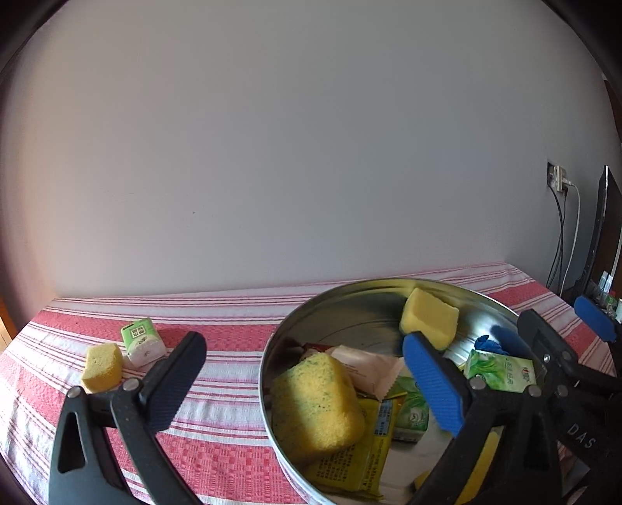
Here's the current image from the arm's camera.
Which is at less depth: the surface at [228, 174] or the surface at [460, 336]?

the surface at [460, 336]

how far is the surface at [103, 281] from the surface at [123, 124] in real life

0.318 m

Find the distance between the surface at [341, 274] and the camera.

0.421 m

